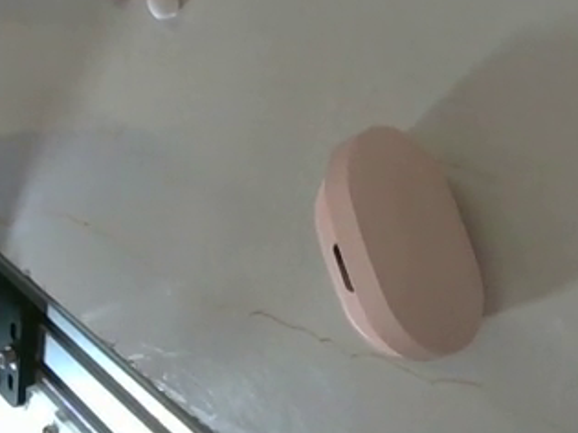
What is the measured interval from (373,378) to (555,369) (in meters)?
0.06

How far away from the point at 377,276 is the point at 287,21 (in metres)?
0.11

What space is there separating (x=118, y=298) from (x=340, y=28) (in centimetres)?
17.9

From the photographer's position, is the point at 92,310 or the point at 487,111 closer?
the point at 487,111

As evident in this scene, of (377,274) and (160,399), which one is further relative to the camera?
(160,399)

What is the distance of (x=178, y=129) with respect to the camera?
0.29 m

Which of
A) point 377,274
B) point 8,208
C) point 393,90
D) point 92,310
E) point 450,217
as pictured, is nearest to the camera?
point 377,274

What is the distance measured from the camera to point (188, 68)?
11.13 inches

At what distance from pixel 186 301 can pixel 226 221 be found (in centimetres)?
4.7

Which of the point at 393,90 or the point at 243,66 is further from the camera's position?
the point at 243,66

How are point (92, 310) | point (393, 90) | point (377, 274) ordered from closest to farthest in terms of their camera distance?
point (377, 274)
point (393, 90)
point (92, 310)

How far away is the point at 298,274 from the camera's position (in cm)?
25.7

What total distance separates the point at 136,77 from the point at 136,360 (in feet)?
0.43

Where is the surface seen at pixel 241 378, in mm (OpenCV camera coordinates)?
(-19, 64, 286)

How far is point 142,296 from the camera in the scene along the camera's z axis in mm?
328

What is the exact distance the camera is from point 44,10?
354mm

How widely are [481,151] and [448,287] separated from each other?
0.04m

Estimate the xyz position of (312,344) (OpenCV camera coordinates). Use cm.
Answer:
(0.8, 4.5, 25.7)

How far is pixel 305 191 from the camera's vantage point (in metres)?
0.25

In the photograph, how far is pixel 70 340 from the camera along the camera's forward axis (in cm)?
38.5

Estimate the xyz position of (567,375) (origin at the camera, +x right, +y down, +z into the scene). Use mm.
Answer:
(74, 42, 192)

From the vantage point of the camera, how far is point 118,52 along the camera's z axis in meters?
0.31

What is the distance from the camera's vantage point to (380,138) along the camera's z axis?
186 mm
